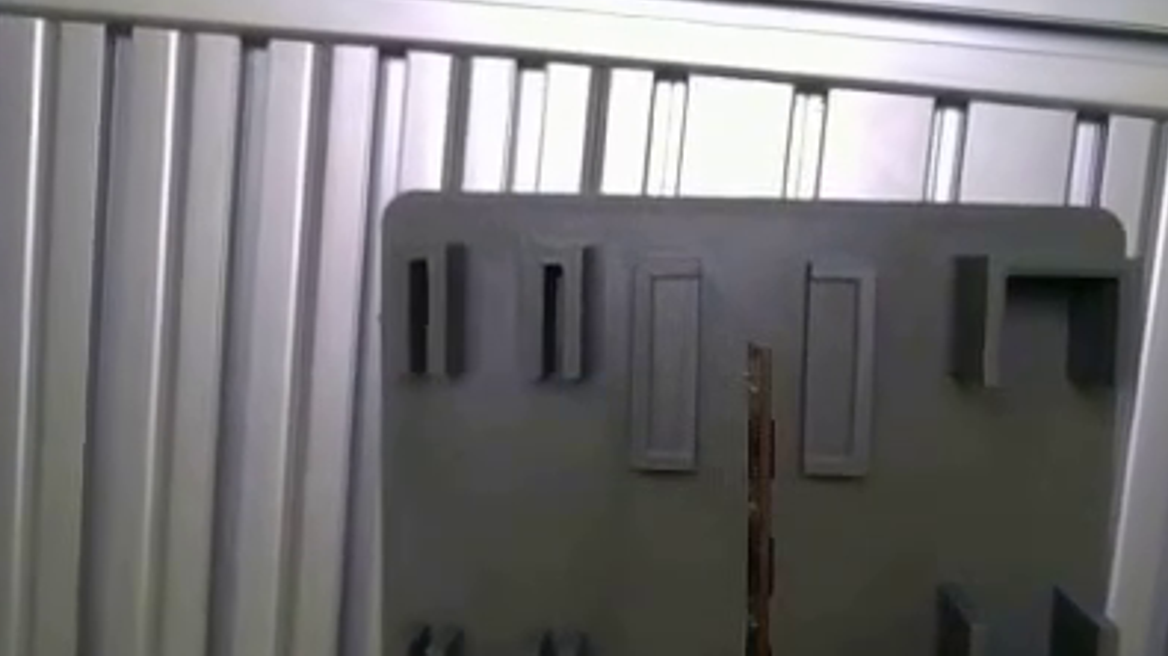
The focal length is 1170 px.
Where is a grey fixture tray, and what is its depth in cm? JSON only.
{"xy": [566, 335], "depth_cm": 31.5}
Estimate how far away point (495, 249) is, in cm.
32.2
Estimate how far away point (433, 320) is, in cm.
30.9
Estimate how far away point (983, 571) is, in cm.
32.8
